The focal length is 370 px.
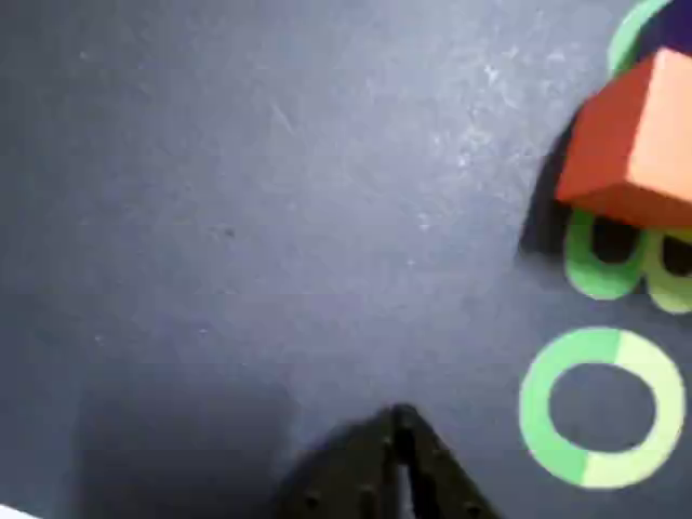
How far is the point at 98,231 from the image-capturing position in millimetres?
92

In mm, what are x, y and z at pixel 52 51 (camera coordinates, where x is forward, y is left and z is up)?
(91, 72, 53)

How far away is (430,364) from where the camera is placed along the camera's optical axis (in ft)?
0.312

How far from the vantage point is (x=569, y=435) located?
0.099 metres

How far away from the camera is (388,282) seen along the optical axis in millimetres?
94

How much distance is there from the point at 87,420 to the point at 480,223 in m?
0.112

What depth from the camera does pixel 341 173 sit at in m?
0.096

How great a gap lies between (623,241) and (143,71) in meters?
0.130

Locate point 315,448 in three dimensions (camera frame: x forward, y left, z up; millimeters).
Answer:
(96, 7, -47)

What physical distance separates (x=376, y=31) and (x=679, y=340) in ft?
0.375

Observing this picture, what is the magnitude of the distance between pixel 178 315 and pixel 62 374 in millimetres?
33

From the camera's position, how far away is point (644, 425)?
0.327 ft

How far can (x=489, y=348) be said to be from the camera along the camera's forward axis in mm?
98

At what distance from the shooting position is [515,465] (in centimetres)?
9.8

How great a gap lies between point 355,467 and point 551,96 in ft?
0.327

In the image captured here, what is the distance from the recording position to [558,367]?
9.8 centimetres

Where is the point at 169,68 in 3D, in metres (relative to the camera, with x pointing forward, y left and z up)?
(0.092, 0.043, 0.048)

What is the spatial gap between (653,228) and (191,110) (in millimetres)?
121
